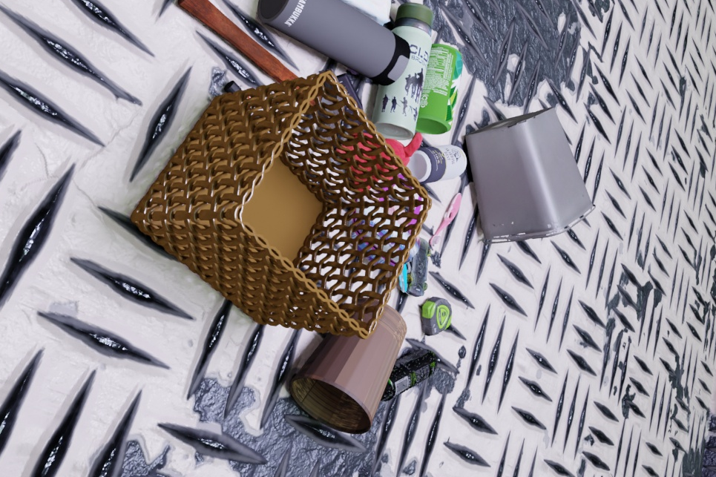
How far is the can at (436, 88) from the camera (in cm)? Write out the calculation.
Edges: (448, 44), (432, 134)
Actual size parallel to the image plane ≈ 16.3 cm
Size in pixels = √((448 - 432)² + (134 - 44)²) = 91 px
Focal length ≈ 680 px
Depth = focal length × actual size / size in pixels = 680 × 16.3 / 91 = 121.8 cm
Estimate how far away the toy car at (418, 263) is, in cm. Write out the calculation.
Edges: (419, 238), (413, 296)
Actual size parallel to the image plane ≈ 10.4 cm
Size in pixels = √((419 - 413)² + (296 - 238)²) = 58 px
Depth = focal length × actual size / size in pixels = 680 × 10.4 / 58 = 121.9 cm
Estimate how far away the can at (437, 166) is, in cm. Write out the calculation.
Edges: (407, 166), (466, 160)
Actual size parallel to the image plane ≈ 10.8 cm
Size in pixels = √((466 - 407)² + (166 - 160)²) = 59 px
Depth = focal length × actual size / size in pixels = 680 × 10.8 / 59 = 124.5 cm
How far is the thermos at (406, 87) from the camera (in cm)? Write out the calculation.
Edges: (416, 2), (391, 138)
Actual size parallel to the image plane ≈ 23.5 cm
Size in pixels = √((416 - 391)² + (138 - 2)²) = 138 px
Depth = focal length × actual size / size in pixels = 680 × 23.5 / 138 = 115.8 cm
